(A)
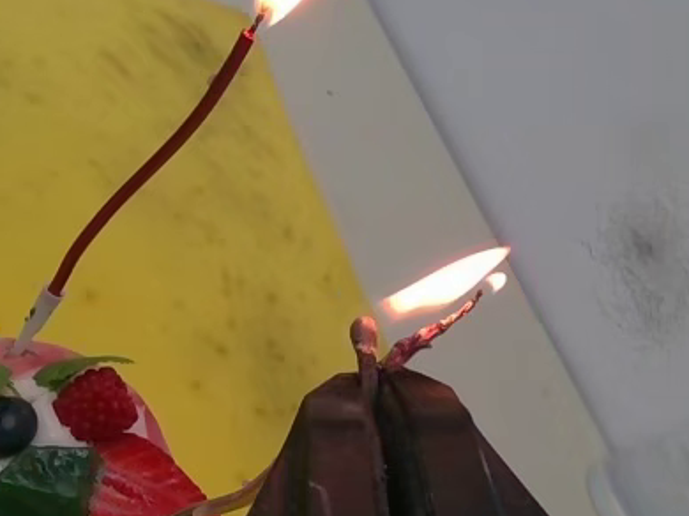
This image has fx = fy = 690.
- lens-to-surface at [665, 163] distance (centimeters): 61.6
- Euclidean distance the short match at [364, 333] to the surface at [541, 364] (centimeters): 53.3
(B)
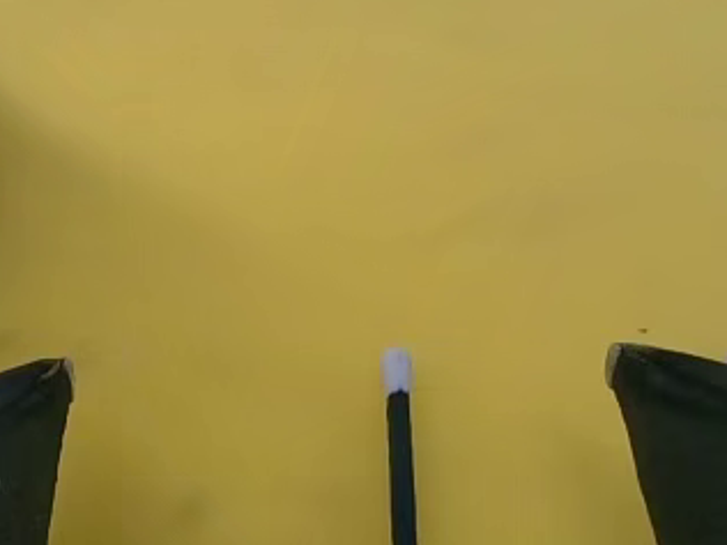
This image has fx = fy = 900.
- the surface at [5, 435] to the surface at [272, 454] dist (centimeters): 4.6
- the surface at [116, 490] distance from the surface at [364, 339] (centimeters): 4.5
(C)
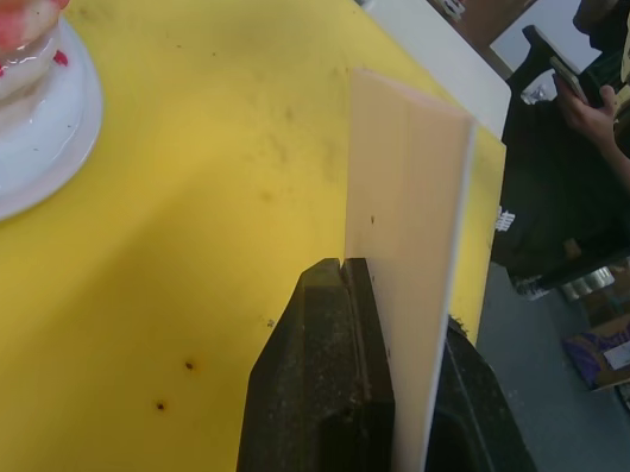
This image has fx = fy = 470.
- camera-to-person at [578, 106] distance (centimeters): 88.0
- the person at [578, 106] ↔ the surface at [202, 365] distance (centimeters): 95.2
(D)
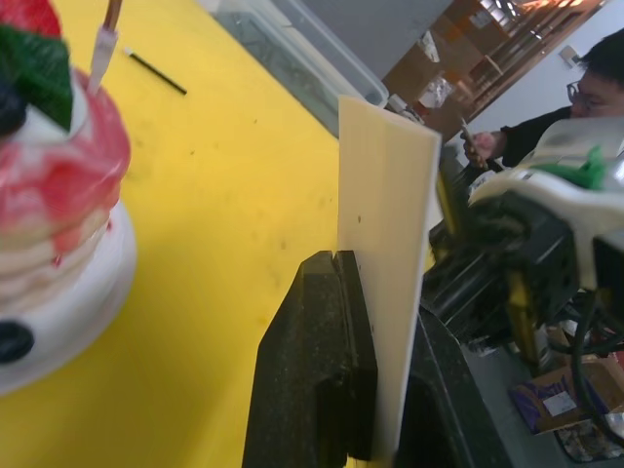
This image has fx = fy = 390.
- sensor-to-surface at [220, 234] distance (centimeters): 22.7
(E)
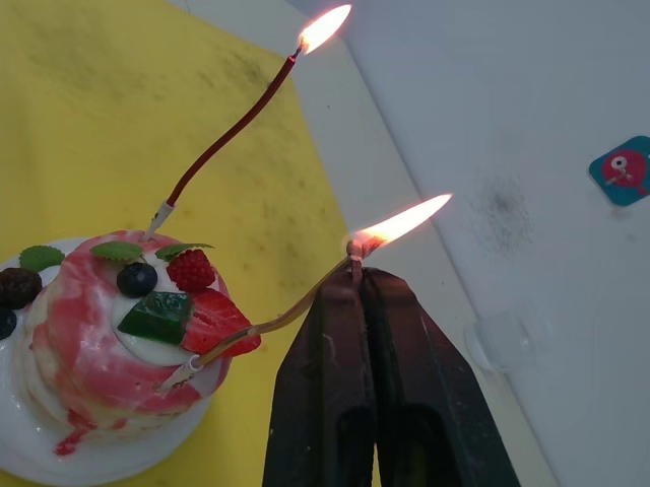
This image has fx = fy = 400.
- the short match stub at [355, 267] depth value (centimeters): 9.5
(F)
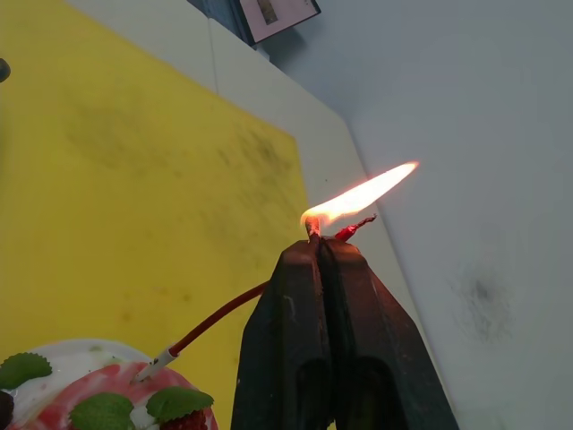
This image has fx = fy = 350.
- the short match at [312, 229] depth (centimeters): 10.7
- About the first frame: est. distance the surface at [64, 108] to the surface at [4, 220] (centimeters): 9.1
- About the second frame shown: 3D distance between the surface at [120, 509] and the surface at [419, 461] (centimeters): 4.1
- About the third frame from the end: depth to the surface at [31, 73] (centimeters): 10.3
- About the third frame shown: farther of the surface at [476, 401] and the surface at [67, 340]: surface at [67, 340]
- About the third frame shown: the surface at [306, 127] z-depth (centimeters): 24.8
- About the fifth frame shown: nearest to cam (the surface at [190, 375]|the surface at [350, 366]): surface at [350, 366]
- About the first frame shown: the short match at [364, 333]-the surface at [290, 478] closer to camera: surface at [290, 478]
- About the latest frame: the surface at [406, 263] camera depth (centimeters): 65.0
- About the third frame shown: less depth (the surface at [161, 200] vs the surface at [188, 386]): surface at [188, 386]
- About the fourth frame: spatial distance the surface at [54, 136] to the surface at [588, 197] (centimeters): 19.2
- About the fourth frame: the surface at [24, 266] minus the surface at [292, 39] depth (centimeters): -41.9
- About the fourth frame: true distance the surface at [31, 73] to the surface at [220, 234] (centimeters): 13.4
